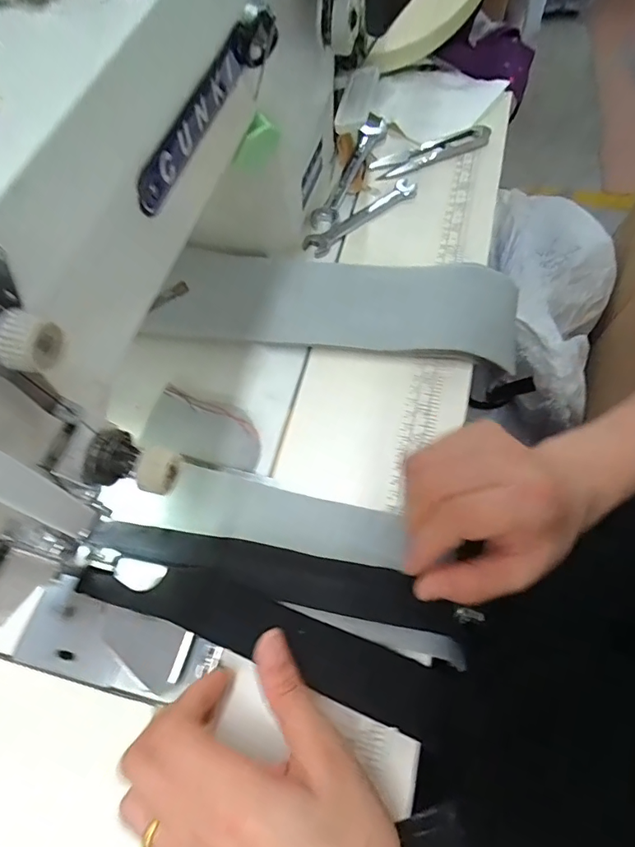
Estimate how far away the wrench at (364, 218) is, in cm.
41.5
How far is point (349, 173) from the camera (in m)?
0.431
